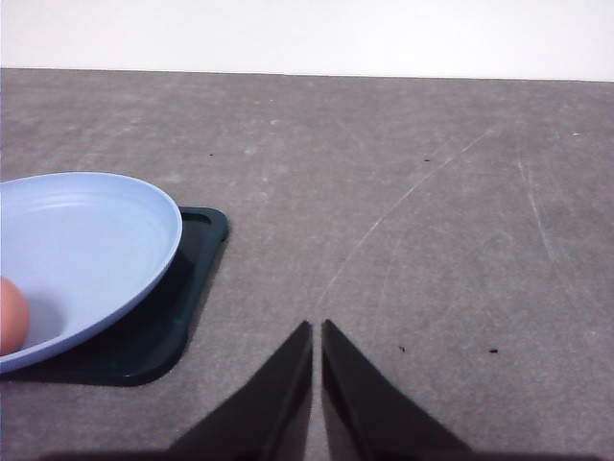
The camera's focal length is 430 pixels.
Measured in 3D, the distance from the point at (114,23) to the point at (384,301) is 24.1 inches.
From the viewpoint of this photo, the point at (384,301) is 11.2 inches away.
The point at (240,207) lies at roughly 14.7 inches from the camera.
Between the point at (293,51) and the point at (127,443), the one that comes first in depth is the point at (127,443).
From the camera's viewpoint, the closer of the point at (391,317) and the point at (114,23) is the point at (391,317).
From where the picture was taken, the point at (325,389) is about 4.1 inches away.
